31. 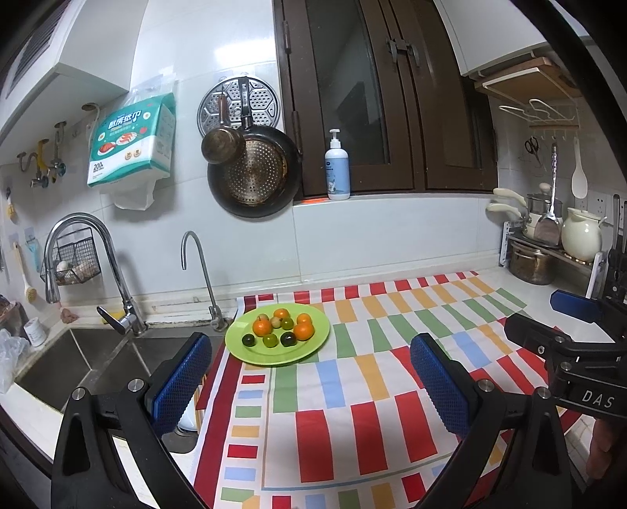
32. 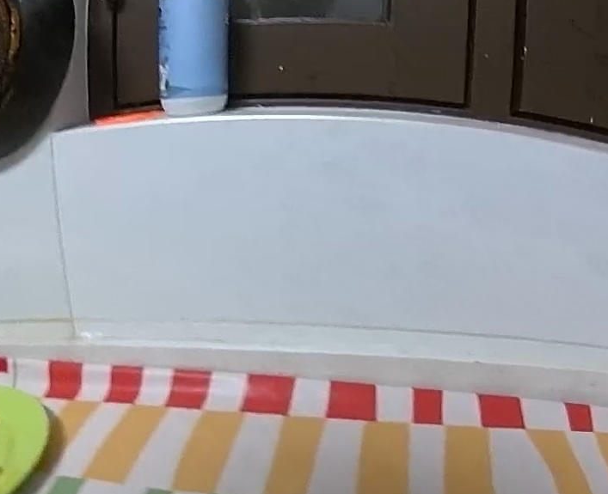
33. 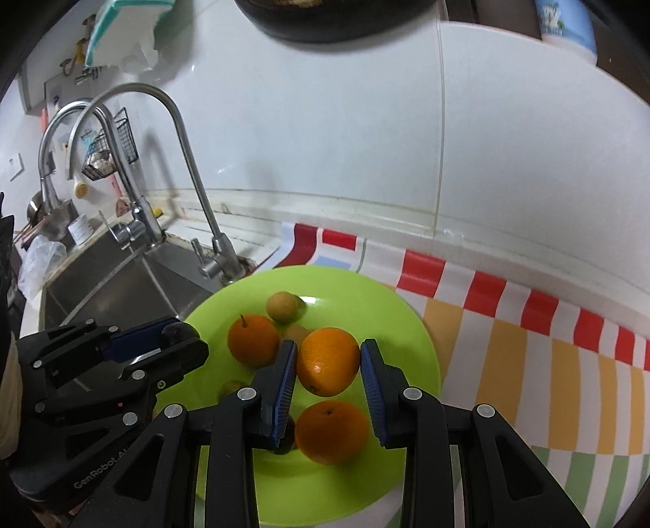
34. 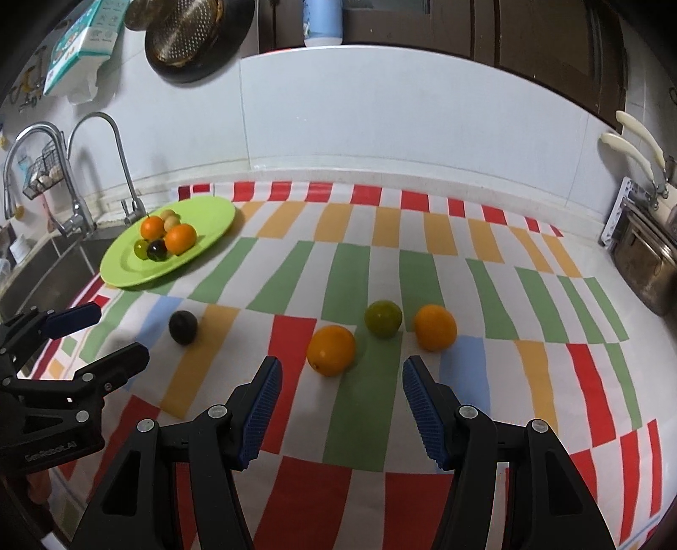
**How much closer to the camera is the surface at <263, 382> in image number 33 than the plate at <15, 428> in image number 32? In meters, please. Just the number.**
0.302

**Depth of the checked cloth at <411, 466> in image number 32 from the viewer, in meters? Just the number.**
0.365

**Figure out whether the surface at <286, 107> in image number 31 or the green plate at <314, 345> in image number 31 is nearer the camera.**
green plate at <314, 345> in image number 31

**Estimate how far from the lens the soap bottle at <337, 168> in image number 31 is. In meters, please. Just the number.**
0.568

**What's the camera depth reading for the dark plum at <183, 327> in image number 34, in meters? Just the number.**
0.181

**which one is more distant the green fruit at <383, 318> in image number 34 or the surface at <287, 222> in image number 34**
surface at <287, 222> in image number 34

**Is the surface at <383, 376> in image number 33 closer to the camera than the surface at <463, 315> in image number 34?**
Yep.

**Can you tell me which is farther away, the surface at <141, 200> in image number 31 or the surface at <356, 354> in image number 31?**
surface at <141, 200> in image number 31

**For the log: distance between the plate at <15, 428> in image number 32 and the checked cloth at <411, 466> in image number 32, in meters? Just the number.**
0.334

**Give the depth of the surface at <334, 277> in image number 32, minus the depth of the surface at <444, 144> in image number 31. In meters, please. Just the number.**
-0.161

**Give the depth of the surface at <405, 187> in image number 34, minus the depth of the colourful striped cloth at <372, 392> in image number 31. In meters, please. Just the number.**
0.051

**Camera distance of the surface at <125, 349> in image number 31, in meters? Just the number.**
0.480

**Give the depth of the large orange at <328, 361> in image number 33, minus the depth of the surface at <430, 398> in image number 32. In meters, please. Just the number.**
-0.335

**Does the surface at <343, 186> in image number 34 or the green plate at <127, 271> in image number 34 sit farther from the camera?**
surface at <343, 186> in image number 34

